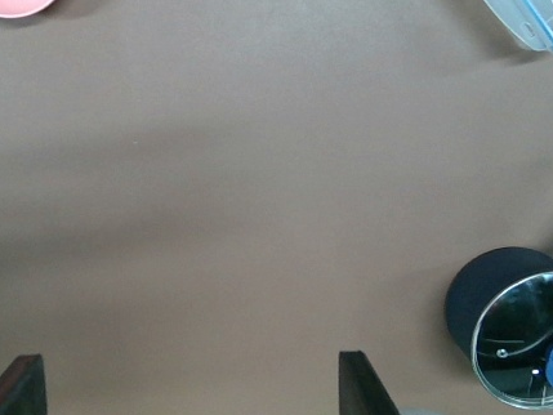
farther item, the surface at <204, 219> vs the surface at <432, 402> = the surface at <432, 402>
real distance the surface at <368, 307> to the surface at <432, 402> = 6.7 inches
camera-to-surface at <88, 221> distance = 22.9 inches
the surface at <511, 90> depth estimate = 23.0 inches
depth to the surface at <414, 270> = 25.2 inches
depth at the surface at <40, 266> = 23.3 inches
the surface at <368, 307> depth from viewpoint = 25.6 inches
